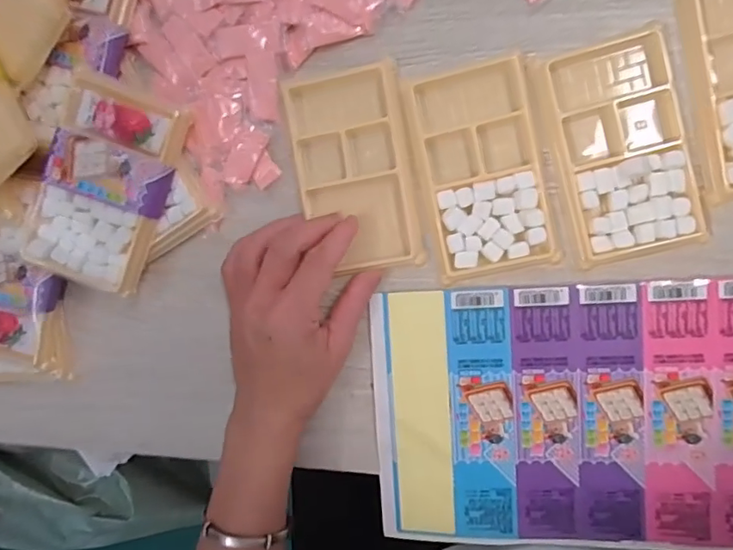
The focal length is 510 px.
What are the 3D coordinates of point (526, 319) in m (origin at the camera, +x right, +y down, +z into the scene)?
(0.103, 0.029, 0.338)

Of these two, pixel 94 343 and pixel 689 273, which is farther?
pixel 94 343

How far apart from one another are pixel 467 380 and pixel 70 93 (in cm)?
33.8

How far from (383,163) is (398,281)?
3.16 inches

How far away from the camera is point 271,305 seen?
1.005ft

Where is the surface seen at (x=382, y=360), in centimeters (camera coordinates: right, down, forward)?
(1.0, 5.8, 35.1)

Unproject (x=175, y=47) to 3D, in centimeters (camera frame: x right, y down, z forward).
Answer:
(-13.1, -15.6, 34.6)

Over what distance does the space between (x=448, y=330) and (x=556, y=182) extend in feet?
0.39

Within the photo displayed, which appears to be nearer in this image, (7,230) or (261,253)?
(261,253)

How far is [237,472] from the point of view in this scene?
319 millimetres

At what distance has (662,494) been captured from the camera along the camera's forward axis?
341 millimetres

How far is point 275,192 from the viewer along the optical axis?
14.06 inches

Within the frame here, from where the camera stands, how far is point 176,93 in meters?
0.35

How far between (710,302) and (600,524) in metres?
0.16

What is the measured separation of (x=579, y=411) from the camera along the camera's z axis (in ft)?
1.12

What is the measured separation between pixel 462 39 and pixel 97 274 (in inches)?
11.37

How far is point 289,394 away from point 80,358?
183mm

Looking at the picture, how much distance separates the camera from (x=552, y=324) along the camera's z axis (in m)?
0.34

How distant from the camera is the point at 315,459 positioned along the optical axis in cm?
36.0

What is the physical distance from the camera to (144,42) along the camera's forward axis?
1.150ft

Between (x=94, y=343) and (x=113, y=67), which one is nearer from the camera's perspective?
(x=113, y=67)
